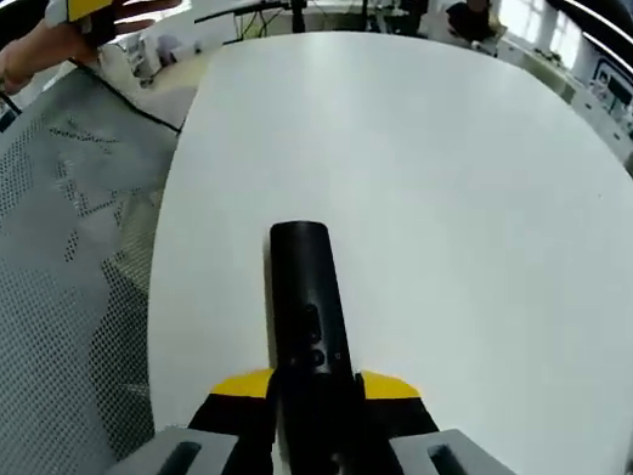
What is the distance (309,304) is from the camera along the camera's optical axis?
123 mm

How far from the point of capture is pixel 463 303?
0.15 metres

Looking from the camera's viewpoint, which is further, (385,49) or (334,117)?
(385,49)

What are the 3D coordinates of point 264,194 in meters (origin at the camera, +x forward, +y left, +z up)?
(0.199, 0.041, 0.034)

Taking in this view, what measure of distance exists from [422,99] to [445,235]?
0.768ft

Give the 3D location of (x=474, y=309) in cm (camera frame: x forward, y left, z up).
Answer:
(14.5, -10.7, -4.8)

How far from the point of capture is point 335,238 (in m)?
0.18

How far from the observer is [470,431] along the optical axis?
0.331ft

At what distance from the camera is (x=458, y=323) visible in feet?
0.46

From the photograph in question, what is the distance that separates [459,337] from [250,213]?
0.562ft

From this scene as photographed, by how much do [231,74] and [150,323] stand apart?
1.330 feet

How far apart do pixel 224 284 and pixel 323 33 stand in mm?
700

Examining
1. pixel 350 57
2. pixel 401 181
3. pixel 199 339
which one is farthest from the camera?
pixel 350 57

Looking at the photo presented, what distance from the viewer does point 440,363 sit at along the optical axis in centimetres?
12.8

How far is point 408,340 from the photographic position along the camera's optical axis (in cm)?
13.8

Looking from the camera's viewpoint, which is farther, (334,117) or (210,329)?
(334,117)

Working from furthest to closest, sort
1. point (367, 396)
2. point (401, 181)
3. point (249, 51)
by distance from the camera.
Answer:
1. point (249, 51)
2. point (401, 181)
3. point (367, 396)

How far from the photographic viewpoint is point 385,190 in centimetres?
20.1

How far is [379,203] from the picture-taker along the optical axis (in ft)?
0.64

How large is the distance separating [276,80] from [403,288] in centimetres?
33.9

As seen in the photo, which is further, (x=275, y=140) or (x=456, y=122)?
(x=456, y=122)

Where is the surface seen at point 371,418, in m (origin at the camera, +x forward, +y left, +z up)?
(0.070, -0.019, -0.061)

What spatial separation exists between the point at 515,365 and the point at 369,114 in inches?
11.09
